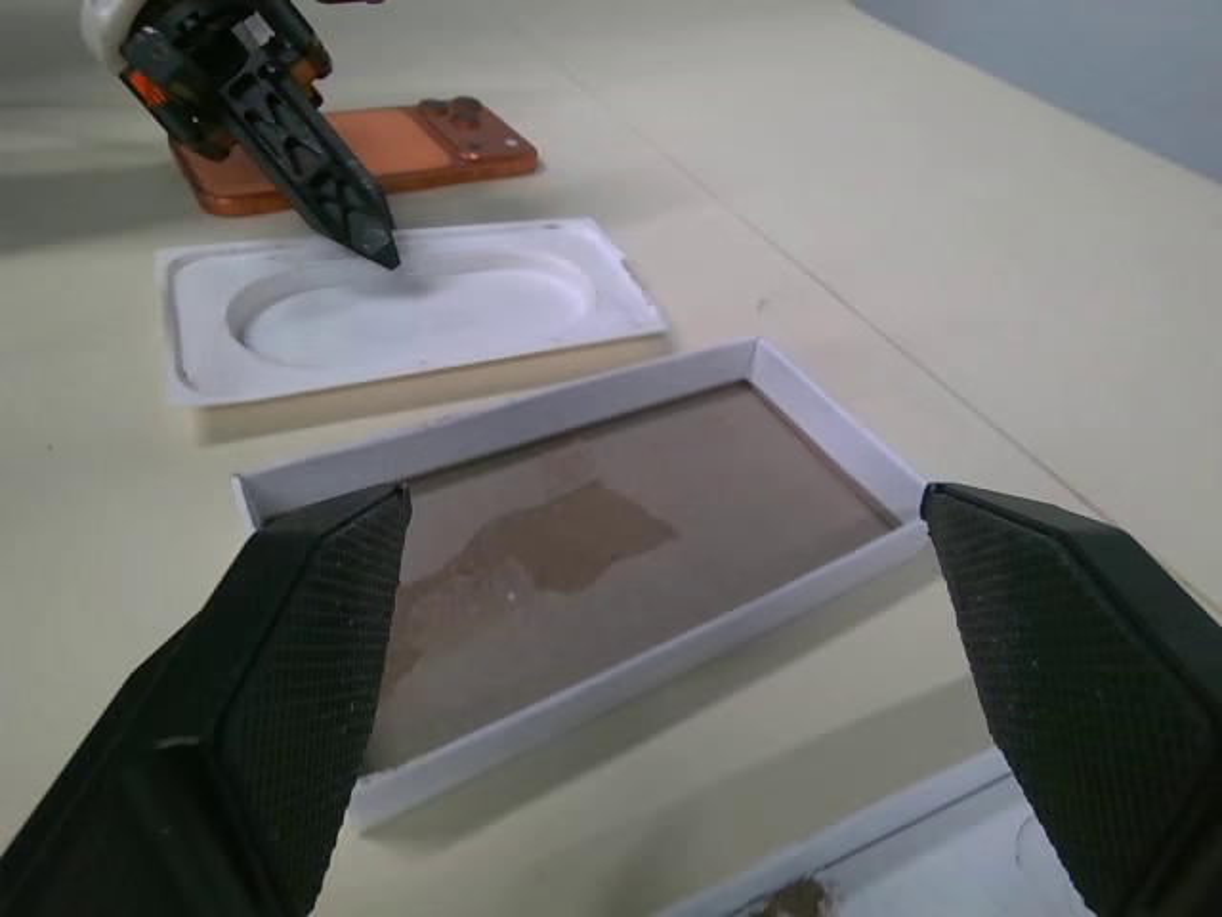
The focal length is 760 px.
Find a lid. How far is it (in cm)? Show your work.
Position in the image: (270, 319)
Opposite edges: (167, 330), (637, 283)
Size in the image = sqrt((637 - 167)^2 + (330 - 283)^2) = 472 px
Physical size ≈ 18.4 cm
Distance from the camera = focal length * physical size / size in the image = 760 * 18.4 / 472 = 29.6 cm
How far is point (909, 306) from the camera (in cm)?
35.1
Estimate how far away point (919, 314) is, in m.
0.347
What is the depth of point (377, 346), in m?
0.280
